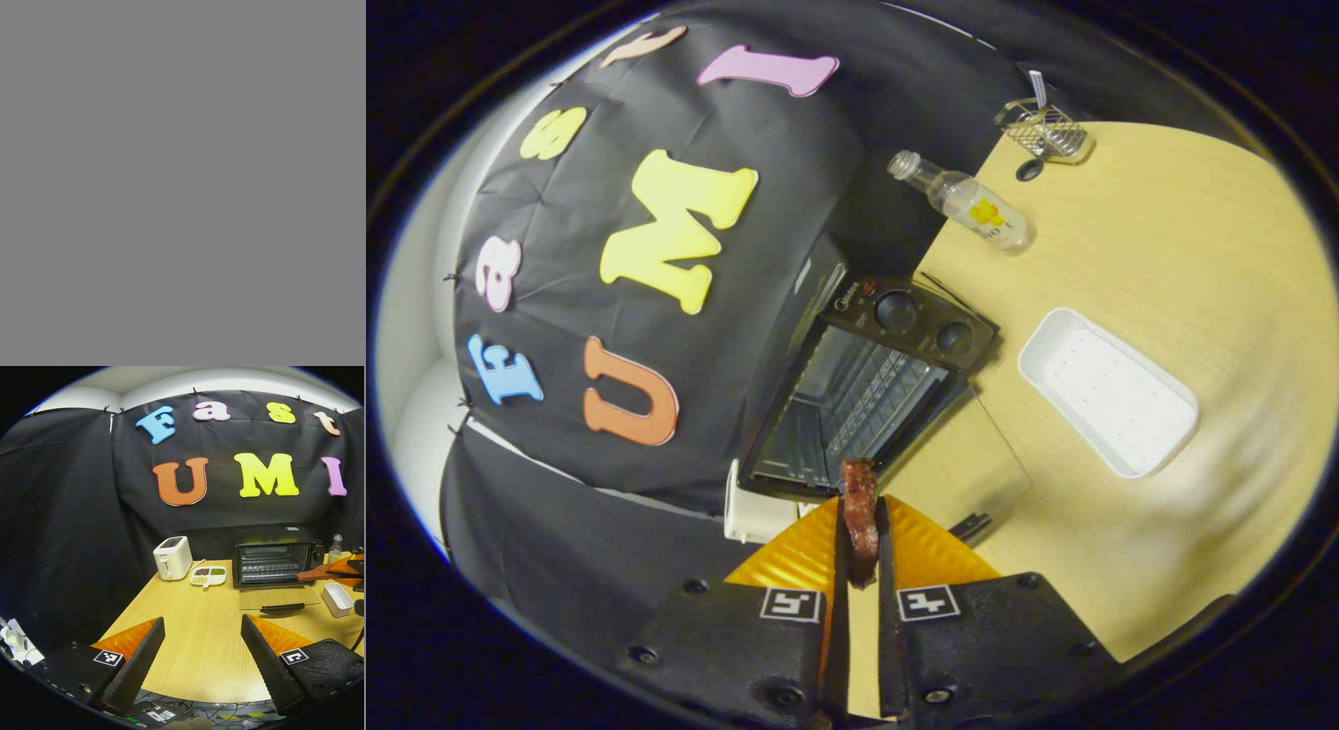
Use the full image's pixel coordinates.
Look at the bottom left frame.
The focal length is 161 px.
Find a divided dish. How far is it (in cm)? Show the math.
Pixel: (209, 575)
Edge pixels: (190, 578), (226, 575)
Apparent size = sqrt((226 - 190)**2 + (578 - 575)**2) = 36 px
Real size ~ 14.8 cm
Depth = focal length * real size / apparent size = 161 * 14.8 / 36 = 66.2 cm
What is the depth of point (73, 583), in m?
0.598
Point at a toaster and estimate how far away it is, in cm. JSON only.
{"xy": [172, 557], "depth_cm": 63.2}
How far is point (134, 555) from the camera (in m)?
0.891
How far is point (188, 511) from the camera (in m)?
0.826
